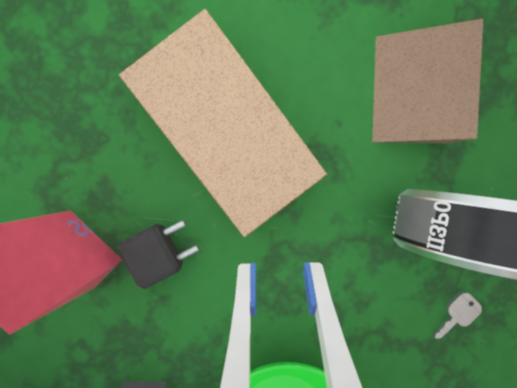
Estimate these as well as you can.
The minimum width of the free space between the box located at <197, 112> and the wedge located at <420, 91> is 45 millimetres.
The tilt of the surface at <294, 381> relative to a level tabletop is 1 degree.
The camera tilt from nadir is 4 degrees.
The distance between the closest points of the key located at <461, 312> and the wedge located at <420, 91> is 109 millimetres.
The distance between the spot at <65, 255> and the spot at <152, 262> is 47 millimetres.
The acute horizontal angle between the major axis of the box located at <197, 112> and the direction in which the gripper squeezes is 54 degrees.
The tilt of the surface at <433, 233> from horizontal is 64 degrees.
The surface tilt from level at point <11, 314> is 90 degrees.
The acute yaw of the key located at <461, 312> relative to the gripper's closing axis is 44 degrees.
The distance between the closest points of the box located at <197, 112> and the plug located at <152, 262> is 27 millimetres.
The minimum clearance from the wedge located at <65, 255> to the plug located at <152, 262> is 8 millimetres.
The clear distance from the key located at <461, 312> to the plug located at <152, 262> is 182 millimetres.
